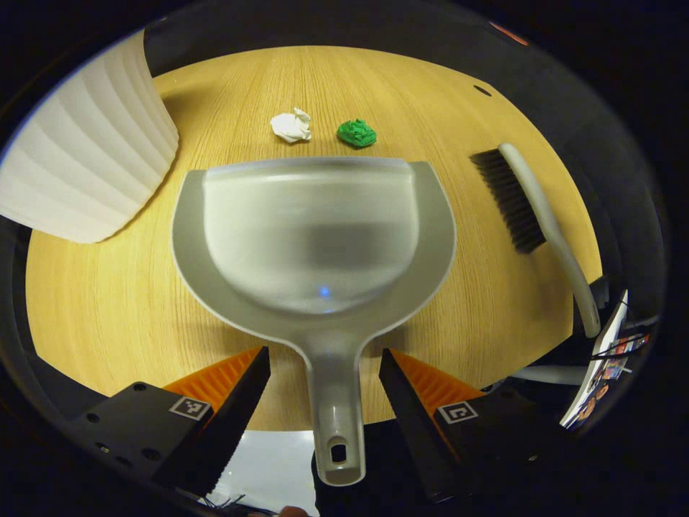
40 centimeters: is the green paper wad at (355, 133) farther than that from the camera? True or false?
false
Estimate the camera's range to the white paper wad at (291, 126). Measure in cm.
The depth is 16.5 centimeters.
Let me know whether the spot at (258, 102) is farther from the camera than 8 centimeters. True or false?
true
